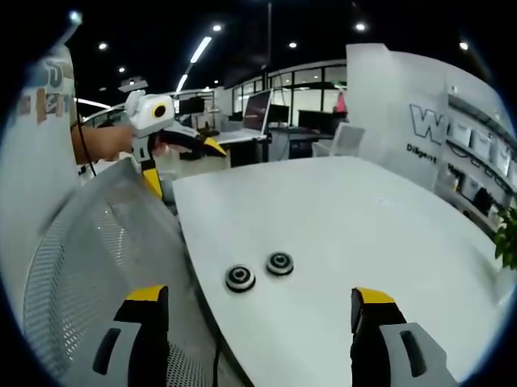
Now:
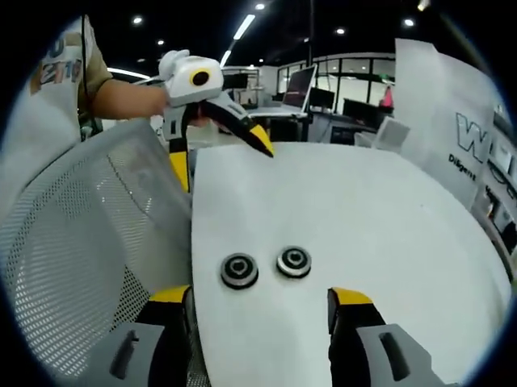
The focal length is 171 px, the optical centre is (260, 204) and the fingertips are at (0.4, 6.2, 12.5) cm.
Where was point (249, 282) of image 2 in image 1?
[249, 285]
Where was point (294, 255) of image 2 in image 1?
[279, 258]
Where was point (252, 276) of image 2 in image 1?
[251, 279]
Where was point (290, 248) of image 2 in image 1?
[275, 254]
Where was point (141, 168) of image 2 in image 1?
[131, 201]
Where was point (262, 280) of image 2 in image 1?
[258, 281]
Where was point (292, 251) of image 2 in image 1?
[276, 255]
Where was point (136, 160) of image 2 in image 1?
[125, 194]
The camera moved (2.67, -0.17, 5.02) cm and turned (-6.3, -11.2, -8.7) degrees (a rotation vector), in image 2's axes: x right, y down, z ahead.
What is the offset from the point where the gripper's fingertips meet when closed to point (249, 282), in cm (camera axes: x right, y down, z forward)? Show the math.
Match in image 1: (249, 285)
Lens distortion: small
Corrected for the turn = (249, 285) rotated by (6.3, 11.2, 8.7) degrees = (272, 263)
Parallax in x = 272 − 249 = 23 px
Pixels from centre = 272 − 260 = 12 px
Depth = (focal length × move right − pixels from centre × move ahead) / parallax = (171 × 2.67 − 12 × 5.02) / 23 = (456.57 − 60.24) / 23 = 396.33 / 23 = 17.2 cm
Right of the camera ≈ -1.2 cm
Down from the camera ≈ 8.5 cm
From the fingertips = (right, down, depth) − fingertips = (-1.2, 8.5, 17.2) − (0.4, 6.2, 12.5) = (-1.6, 2.3, 4.7) cm
Is that point where the fingertips would close? no
